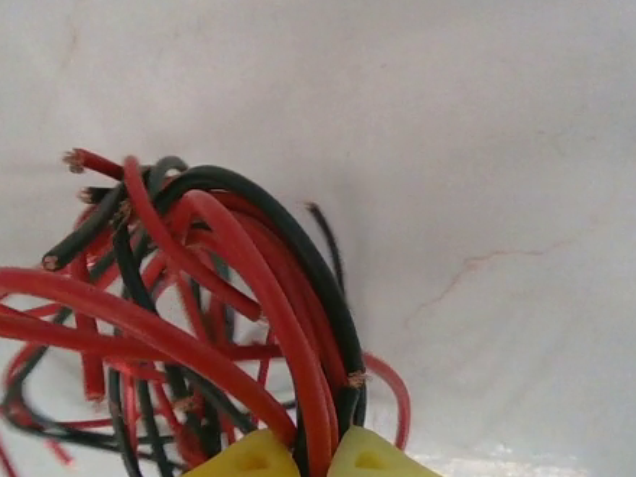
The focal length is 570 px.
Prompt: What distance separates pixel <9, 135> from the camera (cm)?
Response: 22.6 cm.

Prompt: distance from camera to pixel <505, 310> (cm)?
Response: 17.7 cm.

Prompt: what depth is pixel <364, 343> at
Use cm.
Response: 19.2 cm.

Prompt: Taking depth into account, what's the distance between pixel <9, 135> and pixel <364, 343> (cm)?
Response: 16.3 cm.

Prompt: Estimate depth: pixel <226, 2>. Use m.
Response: 0.192 m.

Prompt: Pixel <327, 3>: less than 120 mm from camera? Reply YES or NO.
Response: NO.

